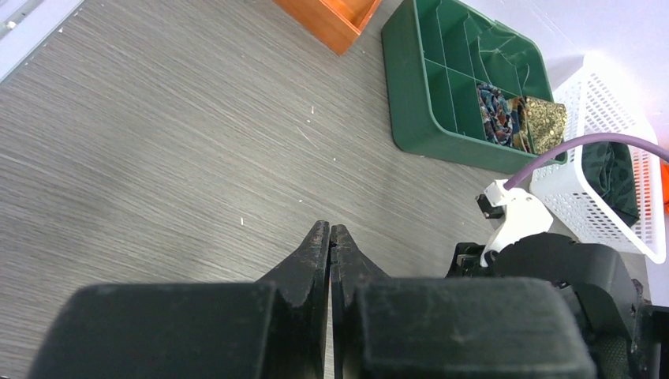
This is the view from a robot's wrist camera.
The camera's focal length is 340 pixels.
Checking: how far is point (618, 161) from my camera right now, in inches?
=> 27.7
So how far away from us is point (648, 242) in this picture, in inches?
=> 23.4
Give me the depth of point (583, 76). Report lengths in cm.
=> 62.5
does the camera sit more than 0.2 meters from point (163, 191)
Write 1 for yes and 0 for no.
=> 1
